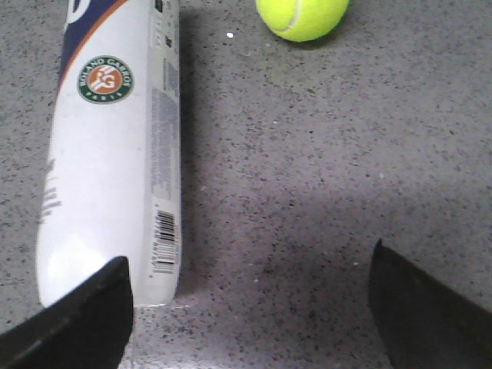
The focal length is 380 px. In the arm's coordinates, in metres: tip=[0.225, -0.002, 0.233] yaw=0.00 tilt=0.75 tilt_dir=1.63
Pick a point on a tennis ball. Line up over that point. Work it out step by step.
Tennis ball: pixel (300, 21)
Going straight down, the gripper lands at: (263, 305)
Error right in the image ≈ 0.032 m
Error up in the image ≈ 0.178 m
Image right, in the arm's axes = (cos(yaw), sin(yaw)) = (cos(0.00), sin(0.00)) = (1.000, 0.000)
Image up, in the arm's axes = (-sin(yaw), cos(yaw)) = (0.000, 1.000)
Move = error right * image right + error up * image up = 0.032 * (1.000, 0.000) + 0.178 * (0.000, 1.000) = (0.032, 0.178) m
New position = tip + move = (0.225, -0.002) + (0.032, 0.178) = (0.257, 0.176) m
Distance to move = sqrt(0.032^2 + 0.178^2) = 0.181 m
Lined up to begin with (within 0.02 m)? 0.181 >= 0.02, so no
